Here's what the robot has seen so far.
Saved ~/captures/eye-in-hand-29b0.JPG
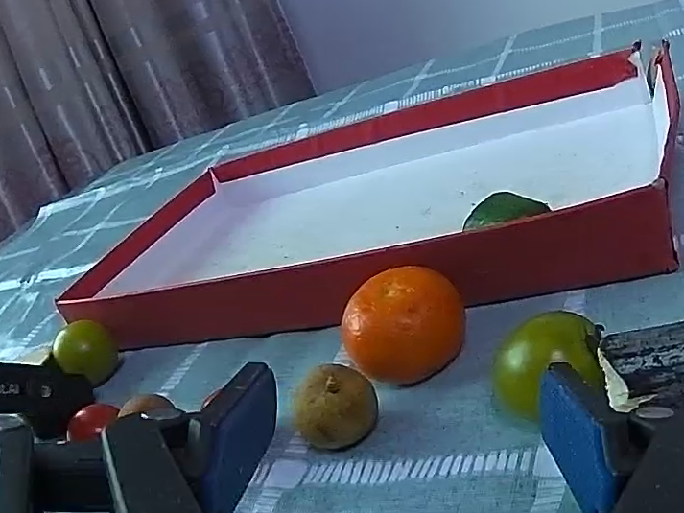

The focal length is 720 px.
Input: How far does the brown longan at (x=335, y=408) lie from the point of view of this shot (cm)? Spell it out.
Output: Twenty-two centimetres.
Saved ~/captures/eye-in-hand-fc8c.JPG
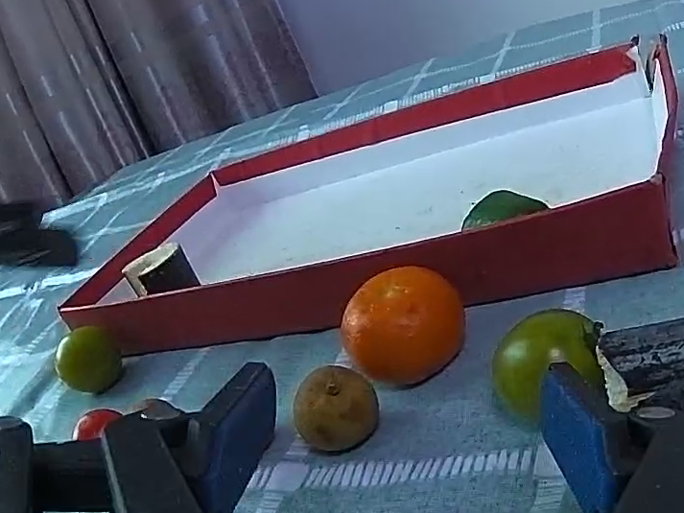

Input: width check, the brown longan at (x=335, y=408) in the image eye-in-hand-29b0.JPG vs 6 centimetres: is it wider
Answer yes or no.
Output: No.
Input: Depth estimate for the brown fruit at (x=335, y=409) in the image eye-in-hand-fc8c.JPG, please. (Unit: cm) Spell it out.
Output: Twenty-two centimetres.
